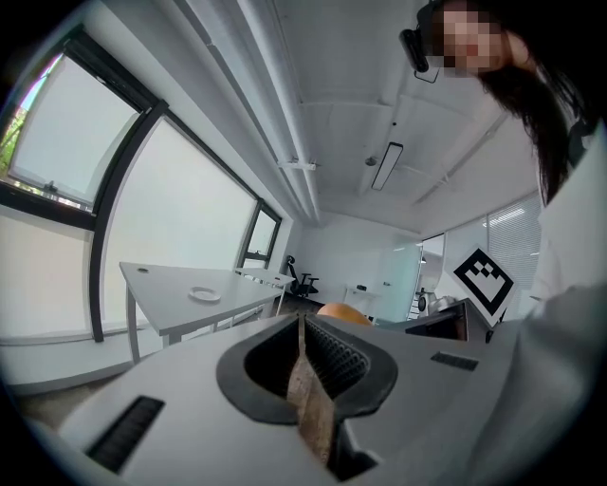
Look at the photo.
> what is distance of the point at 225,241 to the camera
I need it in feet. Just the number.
5.2
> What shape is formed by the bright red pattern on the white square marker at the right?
The pattern is black, not red.
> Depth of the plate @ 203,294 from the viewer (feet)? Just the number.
1.8
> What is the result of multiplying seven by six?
Forty-two.
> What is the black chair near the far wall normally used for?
It is normally used for sitting, typically at a desk.
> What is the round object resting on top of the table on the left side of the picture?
A white plate.
